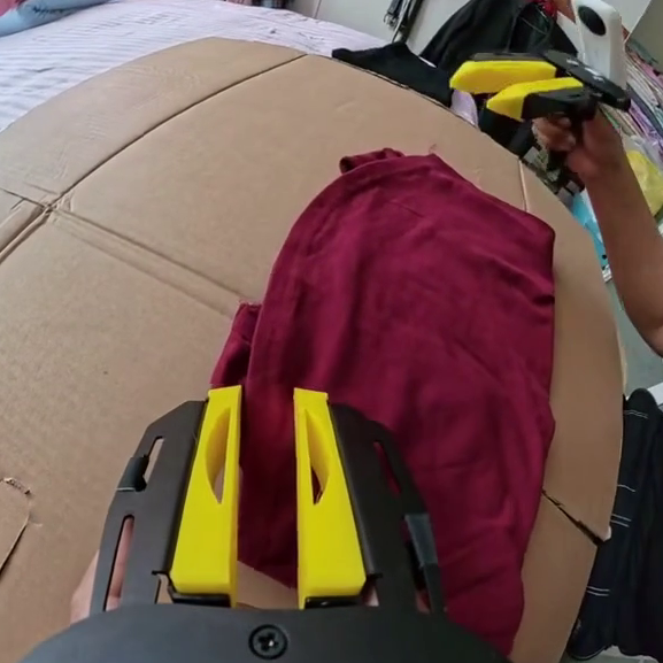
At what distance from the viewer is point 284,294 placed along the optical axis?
0.31m

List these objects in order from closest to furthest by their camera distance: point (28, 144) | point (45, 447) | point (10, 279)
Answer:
point (45, 447), point (10, 279), point (28, 144)

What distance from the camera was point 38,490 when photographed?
0.541 ft

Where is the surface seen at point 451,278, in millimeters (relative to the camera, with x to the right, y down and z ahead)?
(153, -70, 409)

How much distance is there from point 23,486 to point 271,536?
21.4cm

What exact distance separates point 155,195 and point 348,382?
0.32 m

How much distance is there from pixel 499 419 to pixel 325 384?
0.20 meters

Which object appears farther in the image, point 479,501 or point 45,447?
point 479,501

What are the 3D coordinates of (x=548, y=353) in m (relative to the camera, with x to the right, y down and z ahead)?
(0.317, 0.018, 0.424)

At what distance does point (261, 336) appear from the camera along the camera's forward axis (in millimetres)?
276

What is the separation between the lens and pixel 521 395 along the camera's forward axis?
0.36m

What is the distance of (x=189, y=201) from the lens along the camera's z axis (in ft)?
1.17

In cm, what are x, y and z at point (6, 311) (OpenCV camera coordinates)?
(-32.2, -3.8, 22.0)

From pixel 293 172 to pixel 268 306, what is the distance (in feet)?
0.81

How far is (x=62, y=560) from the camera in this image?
0.15 meters

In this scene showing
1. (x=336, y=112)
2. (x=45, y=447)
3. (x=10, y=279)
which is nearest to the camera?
(x=45, y=447)

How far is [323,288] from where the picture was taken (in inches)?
13.12

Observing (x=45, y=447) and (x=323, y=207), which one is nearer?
(x=45, y=447)

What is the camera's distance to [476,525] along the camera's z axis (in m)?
0.26

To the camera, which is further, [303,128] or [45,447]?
[303,128]

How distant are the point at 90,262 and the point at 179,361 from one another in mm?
158

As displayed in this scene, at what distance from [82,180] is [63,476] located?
14.87 inches

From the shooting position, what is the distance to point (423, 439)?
29.1 cm
